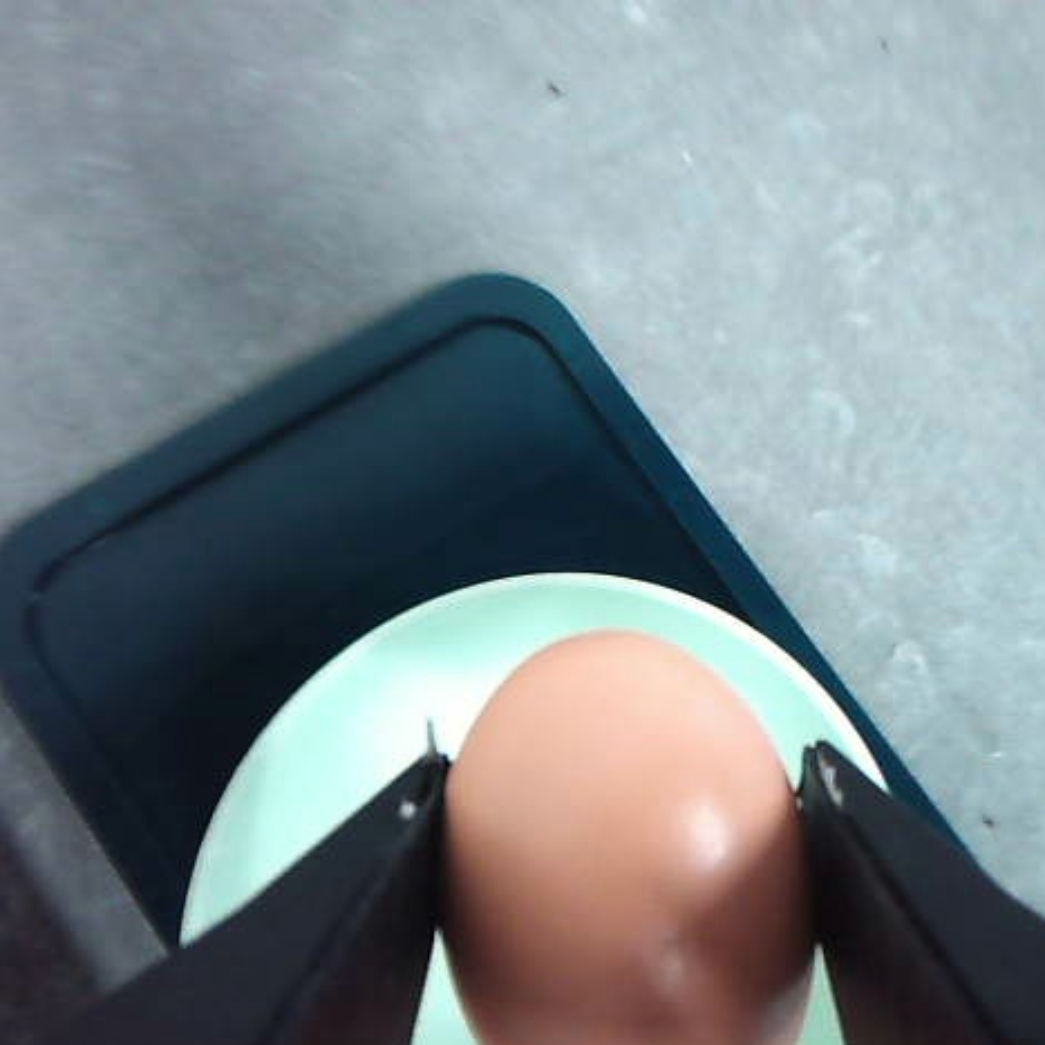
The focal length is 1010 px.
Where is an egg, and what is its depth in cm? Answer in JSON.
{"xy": [629, 934], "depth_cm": 9.8}
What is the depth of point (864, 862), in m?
0.098
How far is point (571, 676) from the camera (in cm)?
11.1
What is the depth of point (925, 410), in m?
0.295
